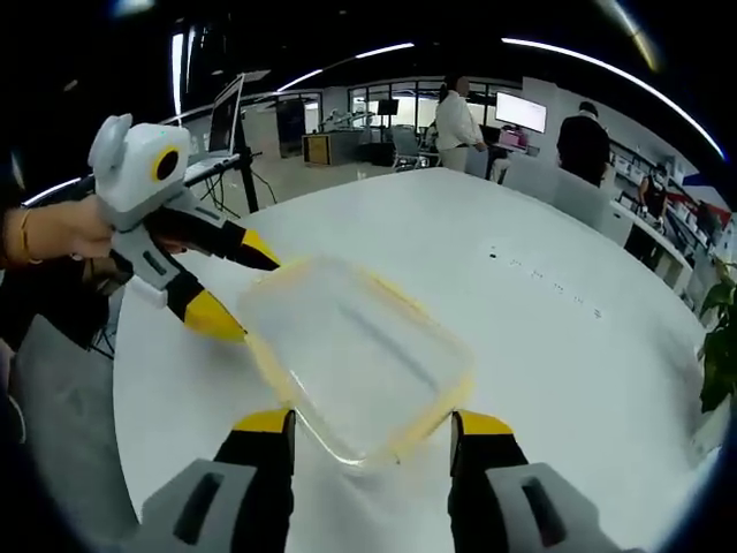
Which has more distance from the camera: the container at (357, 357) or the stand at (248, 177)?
stand
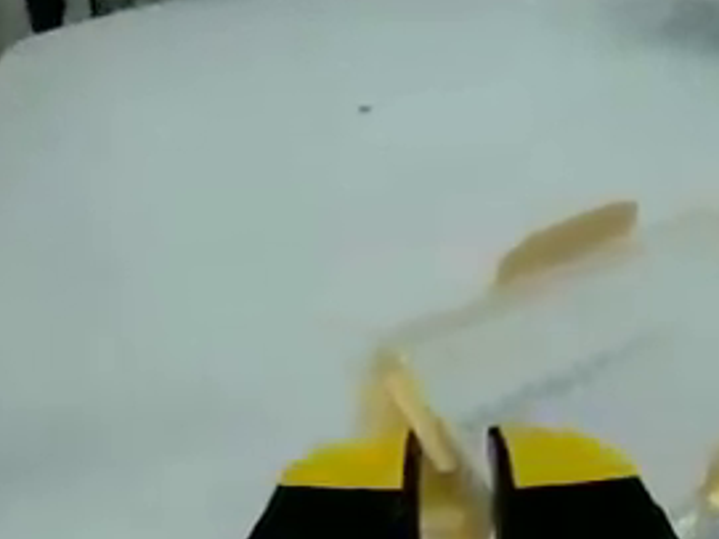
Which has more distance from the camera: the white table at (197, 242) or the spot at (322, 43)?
spot at (322, 43)
